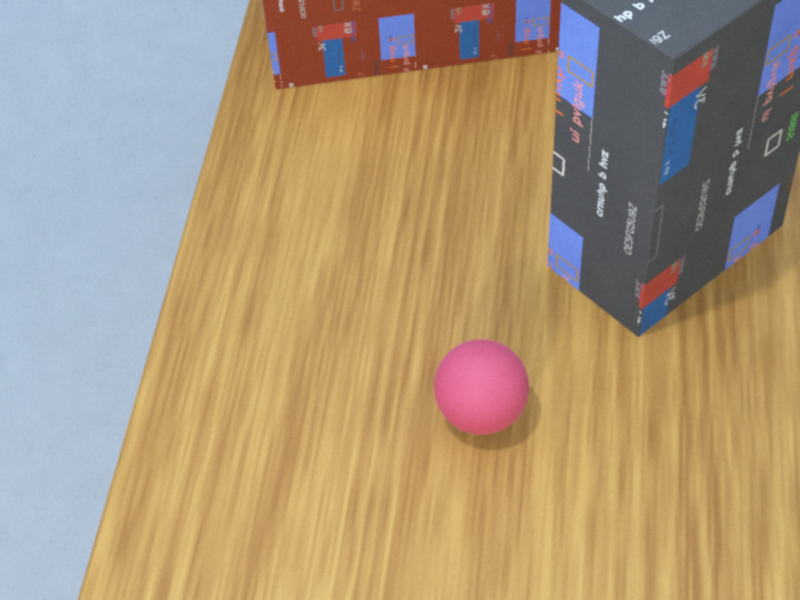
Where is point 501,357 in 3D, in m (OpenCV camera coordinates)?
(0.042, 0.024, 0.620)

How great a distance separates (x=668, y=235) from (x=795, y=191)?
4.89 inches

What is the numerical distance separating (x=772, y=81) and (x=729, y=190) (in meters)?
0.055

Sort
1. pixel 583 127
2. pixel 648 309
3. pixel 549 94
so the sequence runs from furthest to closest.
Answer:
1. pixel 549 94
2. pixel 648 309
3. pixel 583 127

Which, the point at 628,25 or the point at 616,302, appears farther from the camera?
the point at 616,302

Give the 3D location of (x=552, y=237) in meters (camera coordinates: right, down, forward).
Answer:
(0.069, -0.028, 0.682)

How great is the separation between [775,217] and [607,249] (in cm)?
9.7

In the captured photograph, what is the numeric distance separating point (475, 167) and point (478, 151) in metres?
0.011

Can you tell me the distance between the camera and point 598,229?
648 millimetres

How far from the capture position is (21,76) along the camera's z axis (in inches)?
70.89

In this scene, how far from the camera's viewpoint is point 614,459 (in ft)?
2.073

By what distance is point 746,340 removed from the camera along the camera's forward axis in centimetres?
66.8

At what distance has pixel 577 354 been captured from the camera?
26.27 inches

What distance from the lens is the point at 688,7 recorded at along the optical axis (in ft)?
1.847

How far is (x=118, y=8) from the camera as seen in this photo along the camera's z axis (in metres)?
1.873

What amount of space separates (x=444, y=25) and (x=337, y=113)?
0.230ft

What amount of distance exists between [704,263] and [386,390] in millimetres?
152

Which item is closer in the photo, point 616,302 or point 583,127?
point 583,127

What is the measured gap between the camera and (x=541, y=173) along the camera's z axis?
738 mm

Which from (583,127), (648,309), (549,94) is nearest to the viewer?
(583,127)

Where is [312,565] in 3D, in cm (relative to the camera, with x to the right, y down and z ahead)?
(-3.5, 10.6, 60.6)

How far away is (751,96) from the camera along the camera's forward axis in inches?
23.87

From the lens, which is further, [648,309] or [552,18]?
[552,18]
